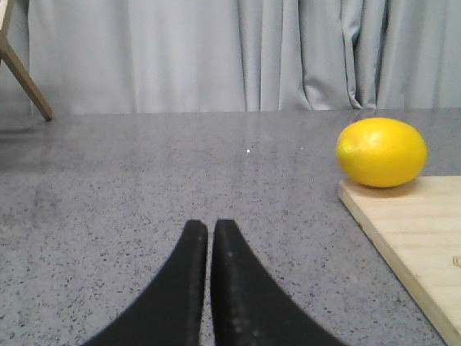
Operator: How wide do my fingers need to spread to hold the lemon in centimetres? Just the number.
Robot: 7.9
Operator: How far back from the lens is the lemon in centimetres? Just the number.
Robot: 34.2
